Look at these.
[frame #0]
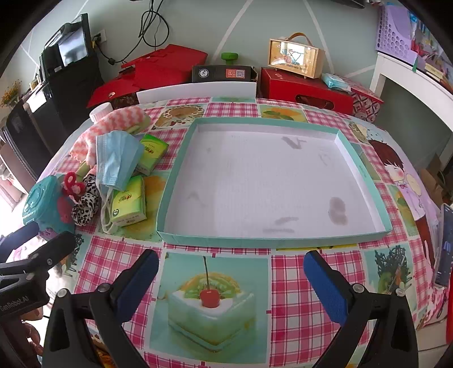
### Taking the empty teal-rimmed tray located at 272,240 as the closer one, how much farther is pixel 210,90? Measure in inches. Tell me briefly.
Roughly 11.5 in farther from the camera.

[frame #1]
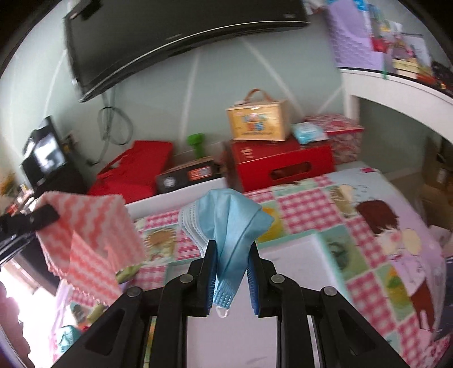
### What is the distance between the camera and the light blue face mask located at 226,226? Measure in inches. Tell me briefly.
4.3 in, roughly.

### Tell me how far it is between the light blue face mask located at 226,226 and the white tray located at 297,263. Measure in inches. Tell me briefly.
About 8.9 in apart.

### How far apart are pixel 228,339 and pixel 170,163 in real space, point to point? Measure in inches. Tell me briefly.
Straight line: 24.5 in.

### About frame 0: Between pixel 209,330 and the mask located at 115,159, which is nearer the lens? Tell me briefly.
Pixel 209,330 is nearer.

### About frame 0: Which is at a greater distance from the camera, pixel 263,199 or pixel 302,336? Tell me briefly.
Farther: pixel 263,199

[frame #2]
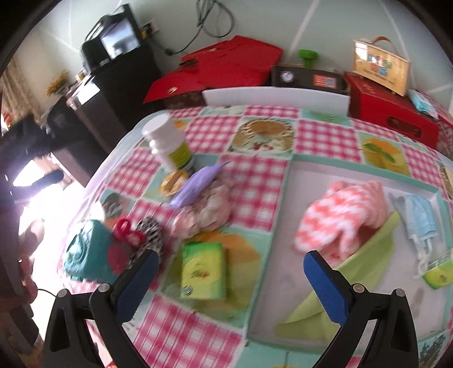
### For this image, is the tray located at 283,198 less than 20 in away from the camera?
yes

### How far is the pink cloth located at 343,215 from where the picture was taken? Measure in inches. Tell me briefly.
About 5.3 in from the camera.

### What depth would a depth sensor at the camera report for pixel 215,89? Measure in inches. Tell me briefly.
I'd estimate 16.9 in.

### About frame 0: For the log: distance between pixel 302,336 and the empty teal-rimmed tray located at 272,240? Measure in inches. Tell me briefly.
I get 4.2 in.

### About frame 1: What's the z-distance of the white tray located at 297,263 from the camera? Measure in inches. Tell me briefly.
Around 10.8 in.

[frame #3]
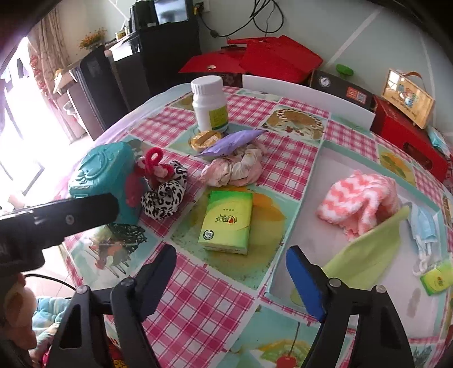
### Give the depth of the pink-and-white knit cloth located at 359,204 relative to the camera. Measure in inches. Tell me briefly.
Maybe 5.4 in.

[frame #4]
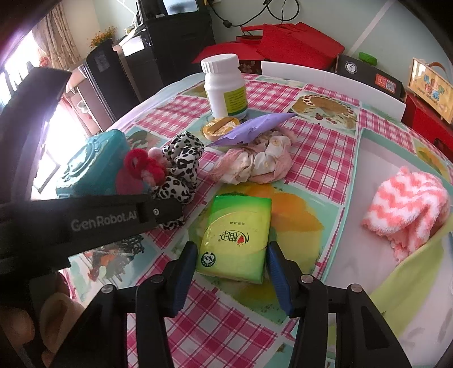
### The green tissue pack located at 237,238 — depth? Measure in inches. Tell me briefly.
I'd estimate 4.6 in.

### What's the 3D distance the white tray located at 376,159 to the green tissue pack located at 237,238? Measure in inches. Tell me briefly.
Best guess: 8.0 in.

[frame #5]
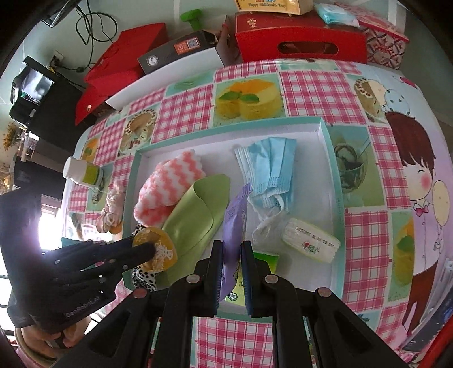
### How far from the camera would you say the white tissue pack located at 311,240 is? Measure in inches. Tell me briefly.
About 4.7 in.

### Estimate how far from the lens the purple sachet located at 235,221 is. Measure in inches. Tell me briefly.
Approximately 4.6 in.

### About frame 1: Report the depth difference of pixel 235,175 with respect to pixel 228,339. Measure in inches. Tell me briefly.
17.4 in behind.

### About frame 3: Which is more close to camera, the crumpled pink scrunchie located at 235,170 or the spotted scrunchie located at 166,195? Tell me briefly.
I'd say the spotted scrunchie.

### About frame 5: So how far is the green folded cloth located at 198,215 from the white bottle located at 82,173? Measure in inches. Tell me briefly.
About 12.4 in.

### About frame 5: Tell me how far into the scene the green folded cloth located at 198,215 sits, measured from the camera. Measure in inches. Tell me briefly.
Its depth is about 8.0 in.

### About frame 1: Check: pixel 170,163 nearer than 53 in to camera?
yes

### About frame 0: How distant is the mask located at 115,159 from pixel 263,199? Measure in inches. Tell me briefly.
Around 7.9 in.

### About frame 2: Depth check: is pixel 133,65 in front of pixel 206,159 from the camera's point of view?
no

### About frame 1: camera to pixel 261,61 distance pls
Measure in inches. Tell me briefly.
20.4 in, roughly.

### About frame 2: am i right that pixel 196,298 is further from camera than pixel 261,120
no

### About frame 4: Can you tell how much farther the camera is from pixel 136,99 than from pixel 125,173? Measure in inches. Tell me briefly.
Just about 17.0 in.

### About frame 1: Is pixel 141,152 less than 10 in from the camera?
no

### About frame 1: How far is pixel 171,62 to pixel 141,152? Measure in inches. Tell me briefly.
Straight line: 15.5 in.

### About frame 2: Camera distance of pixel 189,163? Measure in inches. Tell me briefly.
It's about 11.5 in away.

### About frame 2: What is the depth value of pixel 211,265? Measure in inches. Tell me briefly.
Roughly 6.7 in from the viewpoint.

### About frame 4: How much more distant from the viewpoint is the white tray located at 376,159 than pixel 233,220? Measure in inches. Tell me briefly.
Looks like 1.3 in.

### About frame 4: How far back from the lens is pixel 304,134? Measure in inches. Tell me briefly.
I'd estimate 8.1 in.

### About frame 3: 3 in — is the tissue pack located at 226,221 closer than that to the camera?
no

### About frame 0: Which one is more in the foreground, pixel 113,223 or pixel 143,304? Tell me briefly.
Pixel 143,304 sits closer.

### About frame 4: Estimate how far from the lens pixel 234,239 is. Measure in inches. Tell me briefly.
4.6 in.

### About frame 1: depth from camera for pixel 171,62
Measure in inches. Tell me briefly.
19.9 in.

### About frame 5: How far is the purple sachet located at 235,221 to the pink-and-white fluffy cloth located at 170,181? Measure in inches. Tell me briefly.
About 4.3 in, straight-line.

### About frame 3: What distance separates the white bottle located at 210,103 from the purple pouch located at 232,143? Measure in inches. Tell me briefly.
Roughly 3.5 in in a straight line.

